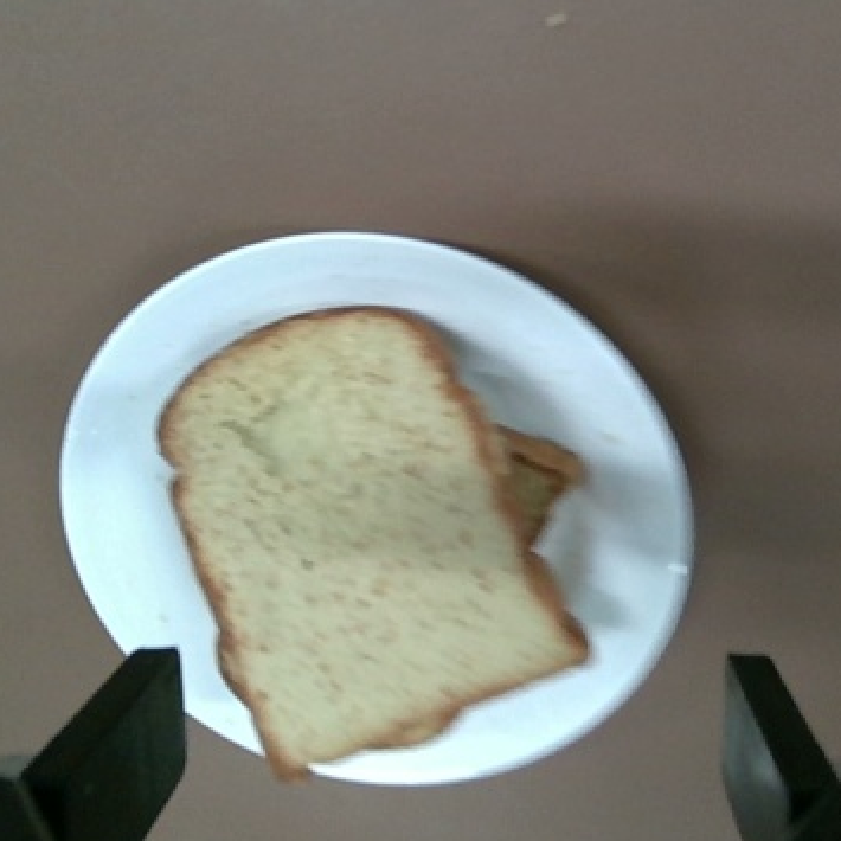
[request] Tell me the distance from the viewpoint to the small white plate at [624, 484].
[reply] 321 mm
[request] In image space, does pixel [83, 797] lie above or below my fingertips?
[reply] below
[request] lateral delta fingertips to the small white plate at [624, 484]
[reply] 48 mm right
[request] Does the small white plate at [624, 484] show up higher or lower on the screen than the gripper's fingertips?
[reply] higher
